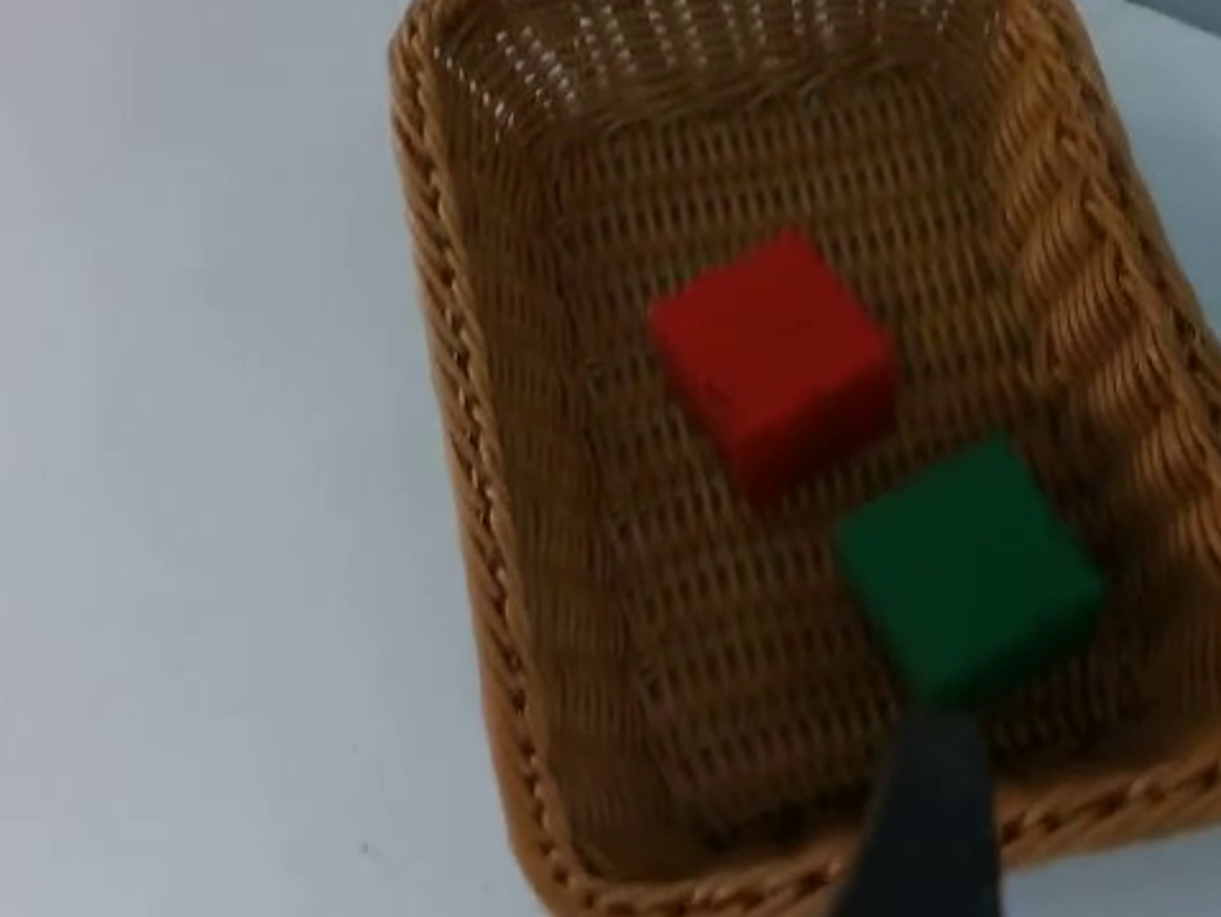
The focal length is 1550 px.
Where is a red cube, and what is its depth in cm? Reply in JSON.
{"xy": [780, 363], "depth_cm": 40.2}
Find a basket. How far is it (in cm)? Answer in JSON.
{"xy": [854, 62], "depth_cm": 50.0}
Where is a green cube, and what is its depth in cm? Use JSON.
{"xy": [961, 565], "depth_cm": 37.4}
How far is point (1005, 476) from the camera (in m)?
0.384
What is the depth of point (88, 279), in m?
0.499
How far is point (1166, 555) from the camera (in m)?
0.405
